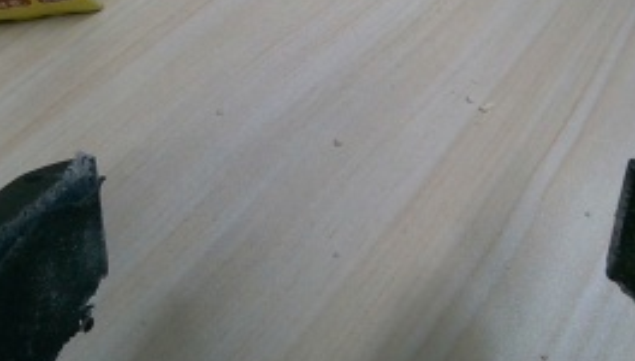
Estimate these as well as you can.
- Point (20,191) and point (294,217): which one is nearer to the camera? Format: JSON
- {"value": "point (20,191)"}
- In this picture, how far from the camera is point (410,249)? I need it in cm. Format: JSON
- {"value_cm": 12.9}
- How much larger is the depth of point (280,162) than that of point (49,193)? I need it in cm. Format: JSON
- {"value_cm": 6.5}
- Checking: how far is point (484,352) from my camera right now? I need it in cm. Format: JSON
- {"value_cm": 12.0}
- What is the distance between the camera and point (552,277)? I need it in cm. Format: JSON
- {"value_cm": 12.9}
